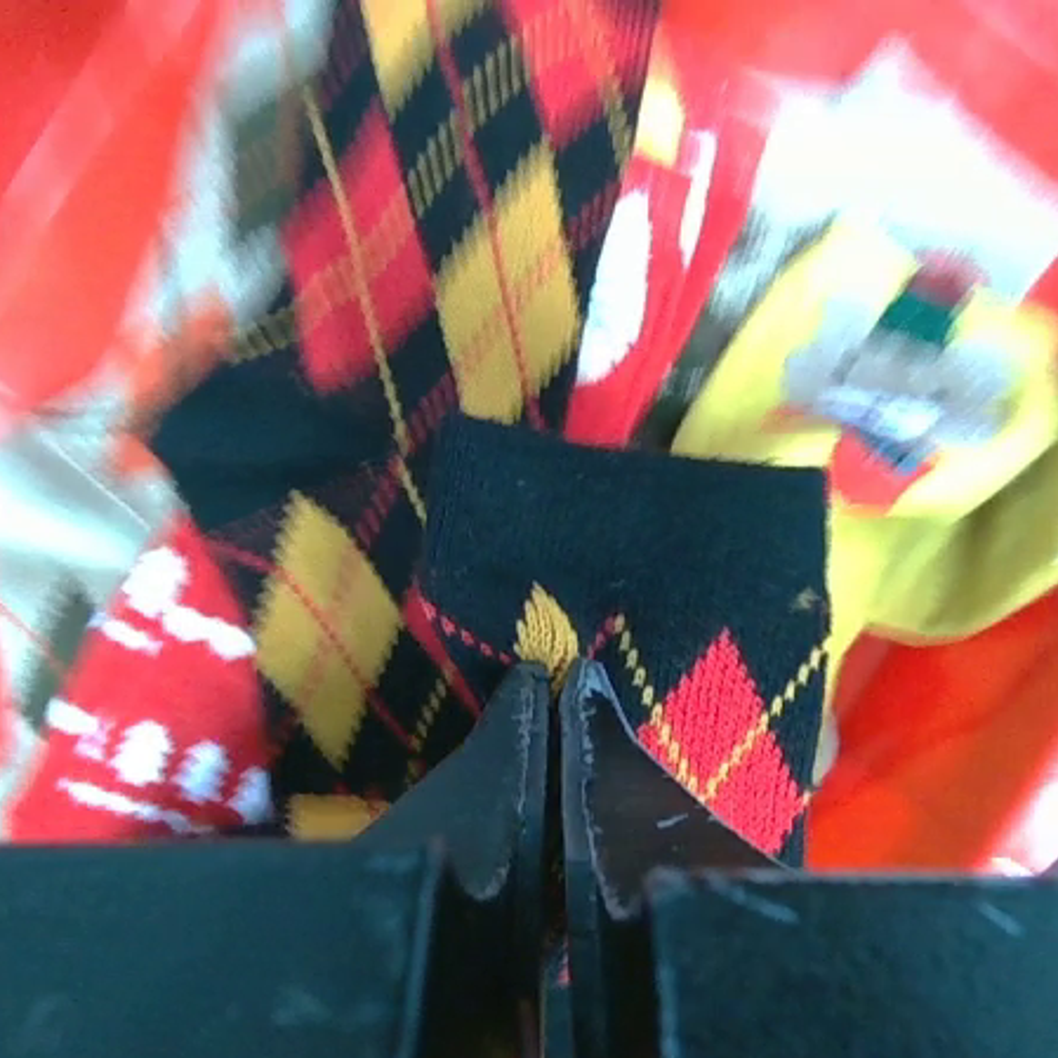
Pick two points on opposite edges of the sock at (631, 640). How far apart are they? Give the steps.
Physical size ≈ 6.4 cm
Endpoints: (429, 611), (820, 668)
Size in pixels = sqrt((820 - 429)^2 + (668 - 611)^2) = 395 px
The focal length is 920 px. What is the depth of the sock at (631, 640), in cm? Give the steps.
Depth = focal length * physical size / size in pixels = 920 * 6.4 / 395 = 14.9 cm
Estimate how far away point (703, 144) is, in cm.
22.8
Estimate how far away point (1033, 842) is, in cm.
19.3
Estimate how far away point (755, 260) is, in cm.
23.7
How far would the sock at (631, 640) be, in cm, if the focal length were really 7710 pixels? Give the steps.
Depth = focal length * physical size / size in pixels = 7710 * 6.4 / 395 = 124.9 cm
